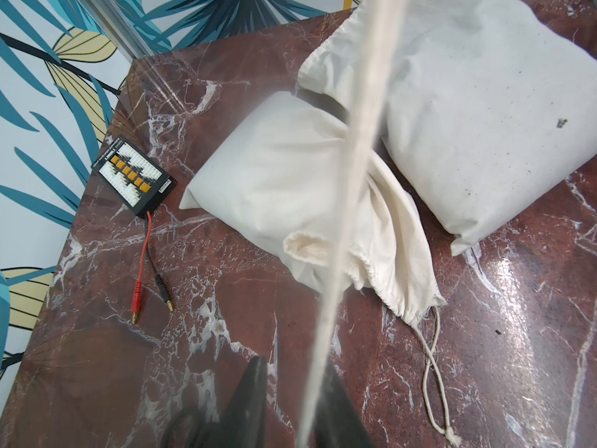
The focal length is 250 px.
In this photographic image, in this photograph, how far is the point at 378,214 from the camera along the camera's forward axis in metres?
0.239

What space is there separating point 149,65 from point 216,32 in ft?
0.486

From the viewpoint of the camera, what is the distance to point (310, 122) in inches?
9.37

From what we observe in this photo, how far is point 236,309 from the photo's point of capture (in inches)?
10.92

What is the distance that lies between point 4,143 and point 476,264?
1.919 feet

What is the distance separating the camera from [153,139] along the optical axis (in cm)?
40.1

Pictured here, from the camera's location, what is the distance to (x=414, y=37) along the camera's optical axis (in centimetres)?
26.2

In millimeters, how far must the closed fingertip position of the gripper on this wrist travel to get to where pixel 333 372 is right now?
169

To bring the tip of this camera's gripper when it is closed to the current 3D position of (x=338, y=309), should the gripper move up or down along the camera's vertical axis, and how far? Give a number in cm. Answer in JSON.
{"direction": "down", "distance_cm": 3.1}

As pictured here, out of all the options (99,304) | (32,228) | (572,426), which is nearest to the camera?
(572,426)

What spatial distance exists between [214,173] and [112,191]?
24.3 cm

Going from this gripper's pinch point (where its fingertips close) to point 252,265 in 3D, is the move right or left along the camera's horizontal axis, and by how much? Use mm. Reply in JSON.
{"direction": "left", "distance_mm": 51}

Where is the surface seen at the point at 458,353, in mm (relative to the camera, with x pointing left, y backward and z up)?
(-139, -226, -106)

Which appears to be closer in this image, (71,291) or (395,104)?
(395,104)

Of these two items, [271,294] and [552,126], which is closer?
[552,126]

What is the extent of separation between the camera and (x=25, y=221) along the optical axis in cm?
33.4

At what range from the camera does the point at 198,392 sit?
0.256 metres

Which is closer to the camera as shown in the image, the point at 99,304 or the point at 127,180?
the point at 99,304

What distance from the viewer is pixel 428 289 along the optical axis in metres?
0.225

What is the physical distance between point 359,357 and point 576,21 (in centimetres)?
44.6

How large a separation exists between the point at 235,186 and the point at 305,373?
18.3 cm

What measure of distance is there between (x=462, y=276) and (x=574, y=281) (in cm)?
8.4

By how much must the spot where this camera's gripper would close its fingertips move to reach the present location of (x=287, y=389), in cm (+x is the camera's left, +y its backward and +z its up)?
(0.7, -14.6, -9.8)

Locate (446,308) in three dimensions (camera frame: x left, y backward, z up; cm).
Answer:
(-13.6, -23.9, -7.3)

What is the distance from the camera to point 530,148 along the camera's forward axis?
20.1 cm

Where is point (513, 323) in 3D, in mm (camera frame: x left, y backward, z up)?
(-186, -225, -80)

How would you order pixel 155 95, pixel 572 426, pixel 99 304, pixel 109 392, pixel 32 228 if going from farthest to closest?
1. pixel 155 95
2. pixel 32 228
3. pixel 99 304
4. pixel 109 392
5. pixel 572 426
